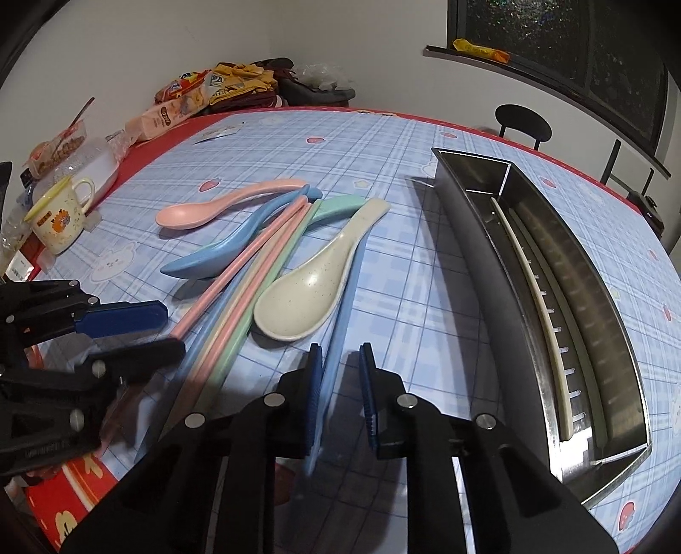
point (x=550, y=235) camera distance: 6.4 inches
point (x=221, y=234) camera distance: 8.0 inches
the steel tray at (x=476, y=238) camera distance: 5.9 inches
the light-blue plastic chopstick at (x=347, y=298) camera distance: 6.0 inches
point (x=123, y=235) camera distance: 8.5 inches
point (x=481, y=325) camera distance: 5.6 inches
